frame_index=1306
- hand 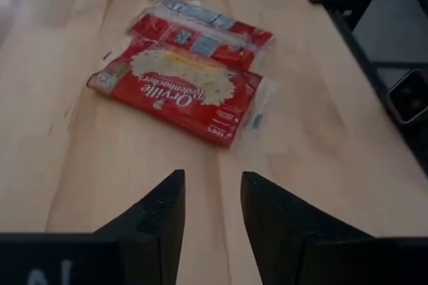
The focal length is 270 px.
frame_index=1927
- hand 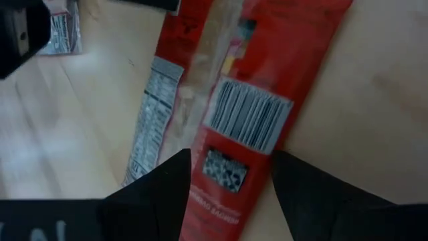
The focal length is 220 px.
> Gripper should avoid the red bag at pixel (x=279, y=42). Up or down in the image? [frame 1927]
down
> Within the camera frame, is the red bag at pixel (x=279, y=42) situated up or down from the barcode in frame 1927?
up
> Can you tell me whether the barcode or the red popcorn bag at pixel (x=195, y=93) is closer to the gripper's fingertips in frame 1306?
the red popcorn bag
